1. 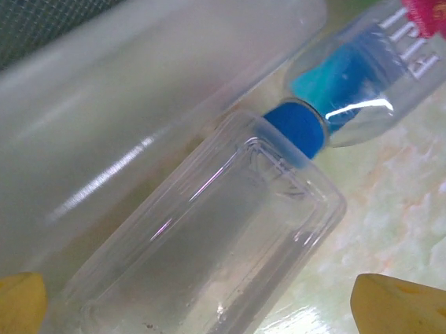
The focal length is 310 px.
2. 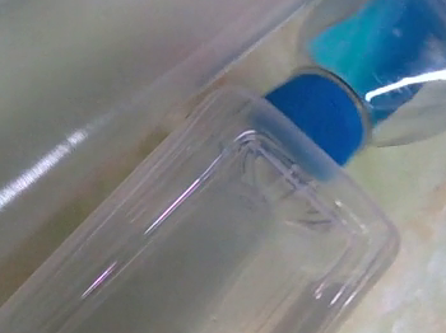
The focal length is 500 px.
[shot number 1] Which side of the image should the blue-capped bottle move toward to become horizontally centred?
left
